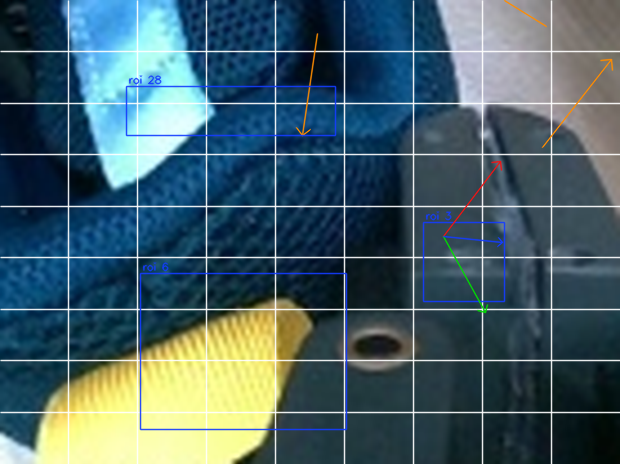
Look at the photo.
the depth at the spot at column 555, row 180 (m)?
0.087m.
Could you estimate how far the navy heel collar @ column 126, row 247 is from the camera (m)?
0.106m.
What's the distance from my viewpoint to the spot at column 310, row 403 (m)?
0.066m.
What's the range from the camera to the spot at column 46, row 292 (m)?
0.117m.
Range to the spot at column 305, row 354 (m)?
0.071m.
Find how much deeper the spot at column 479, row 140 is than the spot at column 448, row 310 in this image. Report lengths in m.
0.021m.
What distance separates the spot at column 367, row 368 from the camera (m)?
0.070m.
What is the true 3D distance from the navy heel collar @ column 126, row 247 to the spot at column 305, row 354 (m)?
0.040m.
